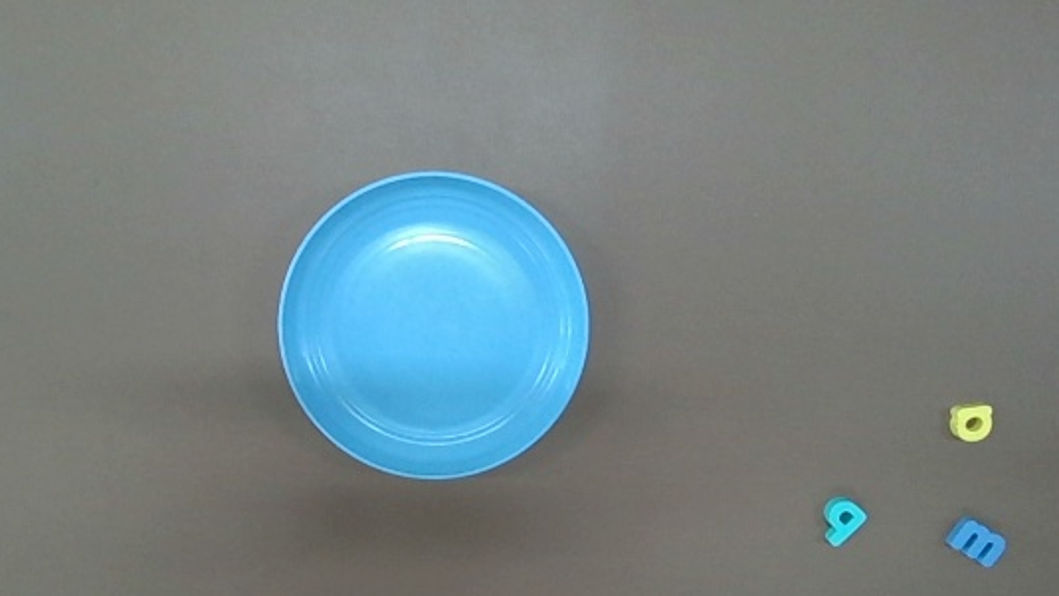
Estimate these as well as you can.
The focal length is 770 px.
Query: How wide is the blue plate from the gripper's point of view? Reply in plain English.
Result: Width-wise, the blue plate comes in at 197 mm.
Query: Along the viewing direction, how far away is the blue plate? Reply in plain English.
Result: The depth of the blue plate is 509 mm.
